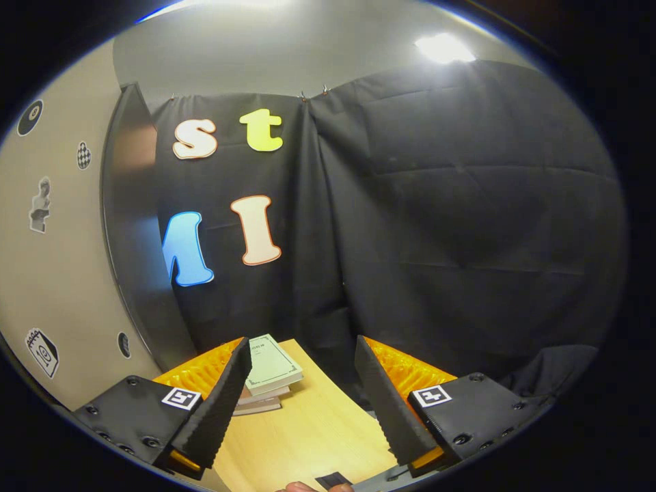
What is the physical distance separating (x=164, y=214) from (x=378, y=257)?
77.9cm

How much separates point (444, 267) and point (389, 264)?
187mm

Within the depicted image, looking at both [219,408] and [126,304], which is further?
[126,304]

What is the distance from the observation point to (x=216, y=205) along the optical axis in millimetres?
735

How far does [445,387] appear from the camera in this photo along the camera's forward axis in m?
0.068

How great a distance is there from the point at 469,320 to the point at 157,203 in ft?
3.674

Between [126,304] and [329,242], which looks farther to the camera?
[329,242]

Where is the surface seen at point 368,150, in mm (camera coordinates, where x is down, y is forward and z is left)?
(-403, 739, -162)

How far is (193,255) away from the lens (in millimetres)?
663

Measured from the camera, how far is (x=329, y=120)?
0.853m

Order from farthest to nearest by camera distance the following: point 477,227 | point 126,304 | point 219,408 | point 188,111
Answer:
1. point 188,111
2. point 477,227
3. point 126,304
4. point 219,408

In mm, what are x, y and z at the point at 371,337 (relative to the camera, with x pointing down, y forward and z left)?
(381, 737, -171)

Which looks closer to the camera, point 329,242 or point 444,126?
point 444,126

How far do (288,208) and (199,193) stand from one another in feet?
1.238

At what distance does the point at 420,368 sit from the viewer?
0.316 feet

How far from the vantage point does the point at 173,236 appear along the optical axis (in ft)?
2.020

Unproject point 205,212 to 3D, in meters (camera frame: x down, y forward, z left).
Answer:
(-0.144, 0.708, 0.450)

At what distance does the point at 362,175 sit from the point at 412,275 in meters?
0.433

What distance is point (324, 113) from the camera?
87.0 cm

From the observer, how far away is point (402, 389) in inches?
3.12

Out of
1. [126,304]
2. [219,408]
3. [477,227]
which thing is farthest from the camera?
[477,227]

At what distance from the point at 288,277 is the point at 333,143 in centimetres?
69.1

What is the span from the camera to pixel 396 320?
0.681 metres
